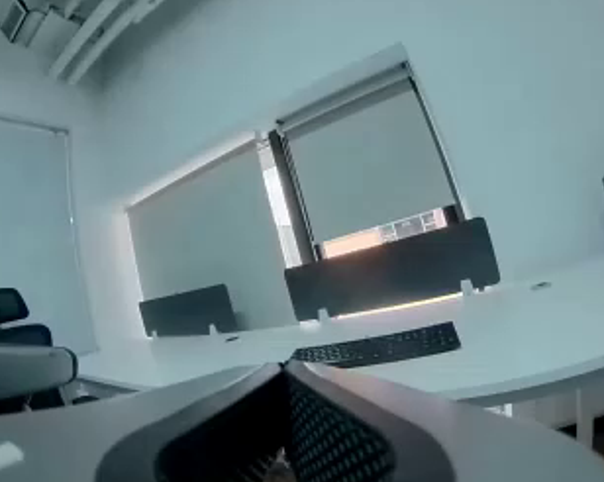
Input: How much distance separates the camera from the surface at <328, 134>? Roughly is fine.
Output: 1.4 metres
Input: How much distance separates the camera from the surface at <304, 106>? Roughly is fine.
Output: 1.4 metres
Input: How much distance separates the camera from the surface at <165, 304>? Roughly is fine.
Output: 1.6 metres
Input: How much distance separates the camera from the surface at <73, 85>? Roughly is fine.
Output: 1.8 metres
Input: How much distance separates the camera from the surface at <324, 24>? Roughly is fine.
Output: 1.2 metres
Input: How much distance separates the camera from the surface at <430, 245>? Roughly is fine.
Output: 1.0 metres
